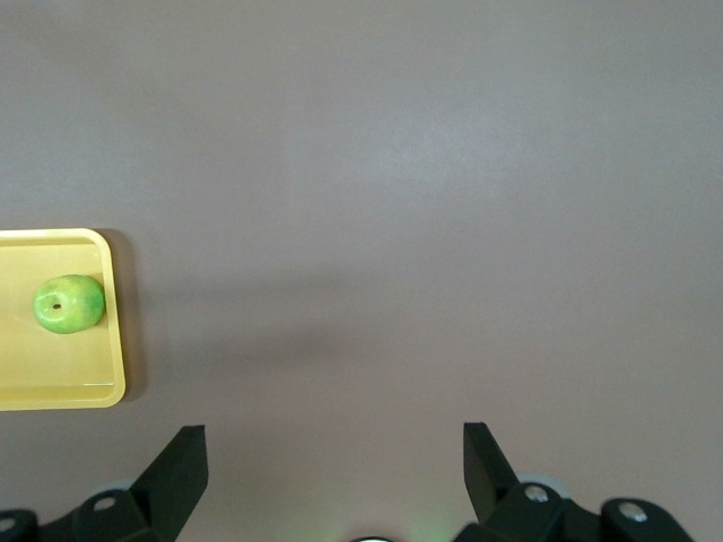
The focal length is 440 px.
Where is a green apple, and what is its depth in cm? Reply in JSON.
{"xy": [69, 304], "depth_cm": 57.5}
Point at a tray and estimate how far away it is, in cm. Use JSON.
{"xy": [49, 369], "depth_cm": 65.7}
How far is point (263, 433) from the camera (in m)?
0.676
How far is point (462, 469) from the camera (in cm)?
68.4
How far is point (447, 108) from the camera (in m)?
0.603
